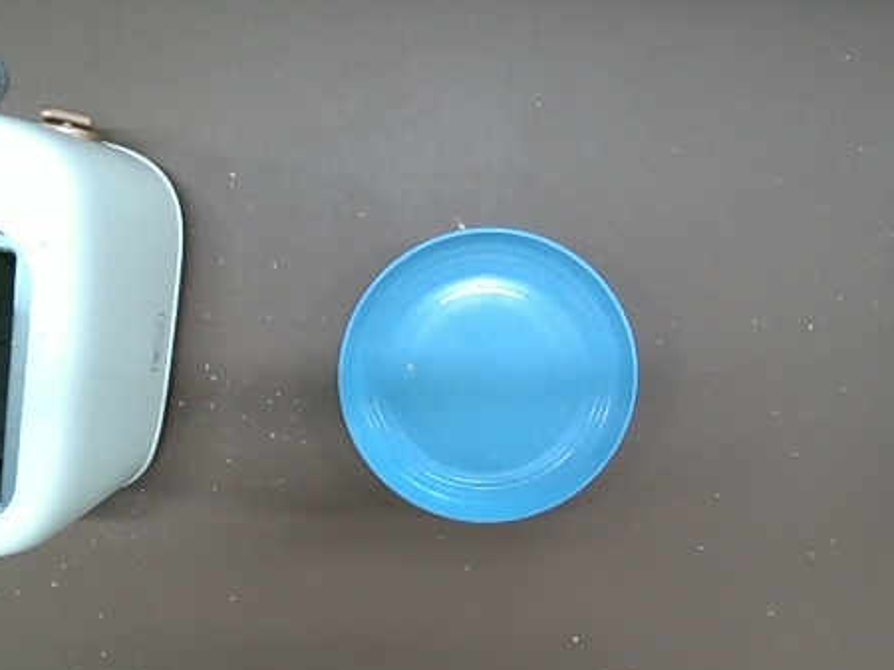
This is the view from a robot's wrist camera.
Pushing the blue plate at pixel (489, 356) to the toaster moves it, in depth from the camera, closer
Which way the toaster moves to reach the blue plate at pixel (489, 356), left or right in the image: right.
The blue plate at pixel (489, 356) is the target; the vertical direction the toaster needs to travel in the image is down.
